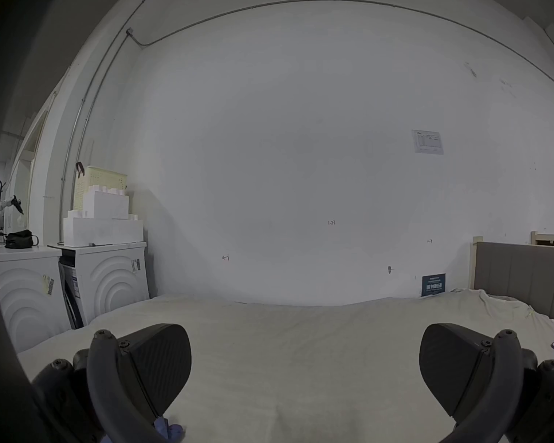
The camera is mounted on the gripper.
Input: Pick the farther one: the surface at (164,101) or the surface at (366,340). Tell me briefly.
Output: The more distant is the surface at (164,101).
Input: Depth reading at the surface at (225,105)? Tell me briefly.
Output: 131.0 centimeters, roughly.
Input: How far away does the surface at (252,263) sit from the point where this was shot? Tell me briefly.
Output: Somewhere near 121.3 centimeters.
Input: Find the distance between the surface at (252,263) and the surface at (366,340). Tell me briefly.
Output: My estimate is 77.1 centimeters.
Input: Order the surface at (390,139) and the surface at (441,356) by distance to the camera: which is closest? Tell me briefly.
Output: That would be the surface at (441,356).
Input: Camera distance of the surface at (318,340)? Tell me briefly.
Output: 67.6 centimeters from the camera.
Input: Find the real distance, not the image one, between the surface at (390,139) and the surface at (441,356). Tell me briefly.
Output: approx 132.1 centimeters
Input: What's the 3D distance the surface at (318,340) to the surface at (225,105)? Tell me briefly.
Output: The distance is about 151.6 centimeters.
